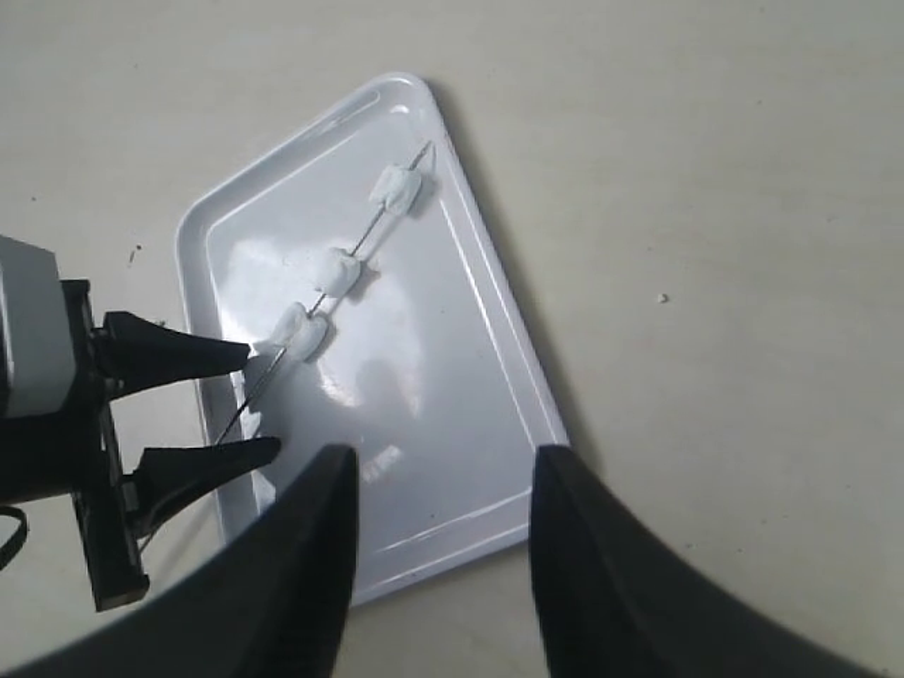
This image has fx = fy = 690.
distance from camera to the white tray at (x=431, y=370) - 35 cm
